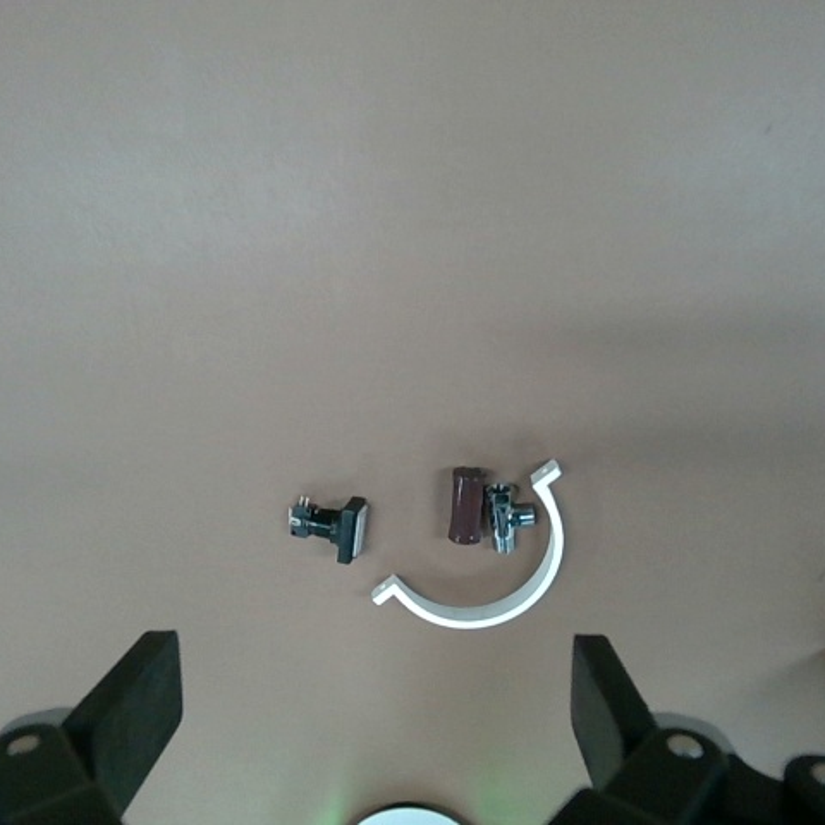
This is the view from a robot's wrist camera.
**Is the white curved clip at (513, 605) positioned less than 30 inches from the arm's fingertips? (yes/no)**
yes

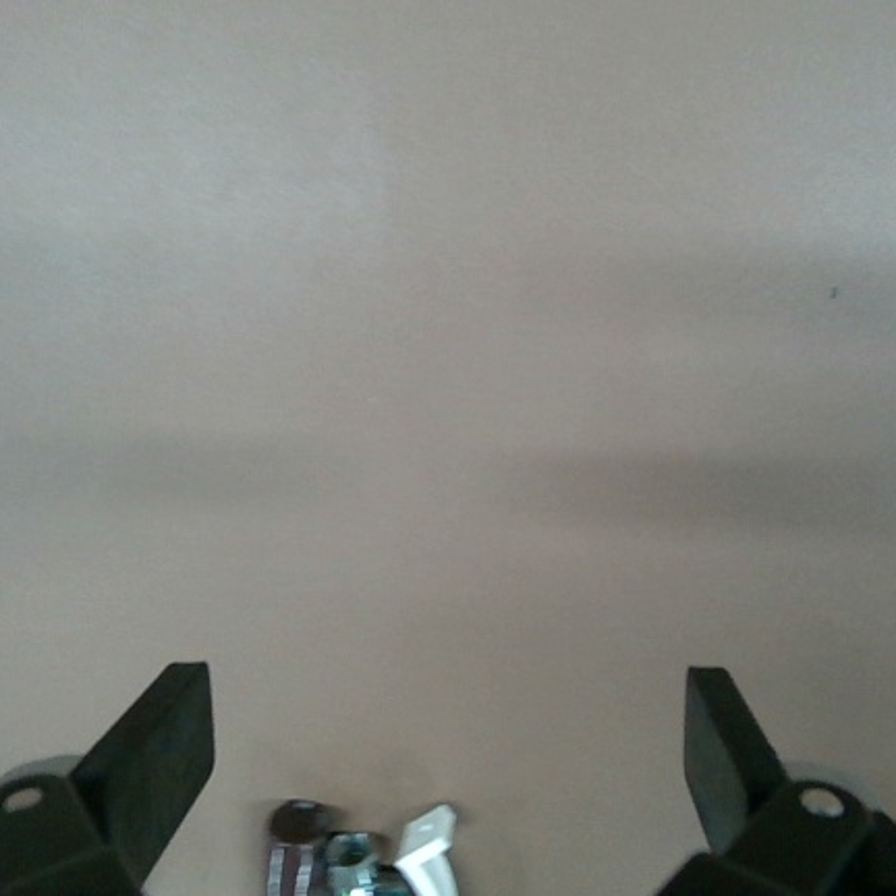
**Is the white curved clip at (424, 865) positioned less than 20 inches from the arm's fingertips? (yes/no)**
yes

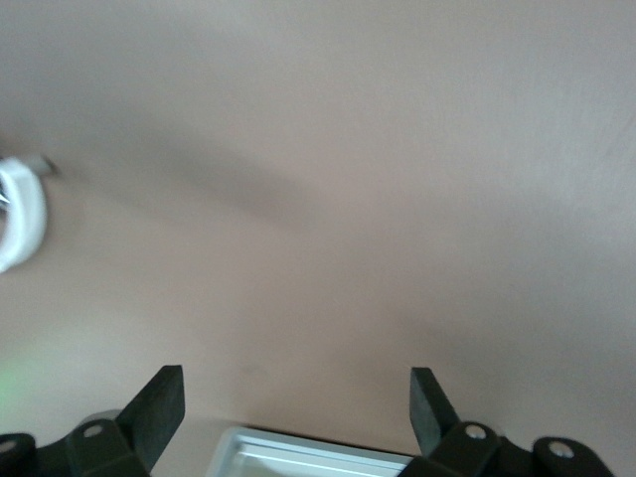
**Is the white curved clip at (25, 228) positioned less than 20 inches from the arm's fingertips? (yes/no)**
yes

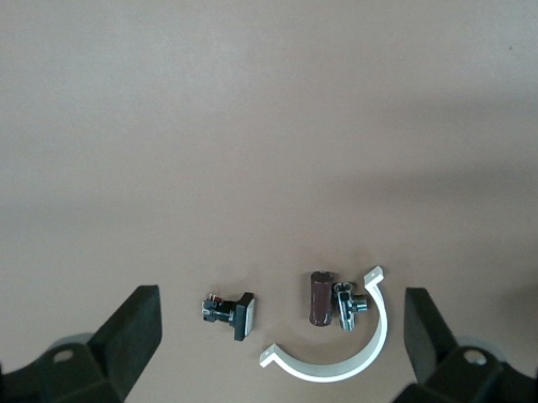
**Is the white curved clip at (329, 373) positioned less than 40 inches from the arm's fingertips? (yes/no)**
yes

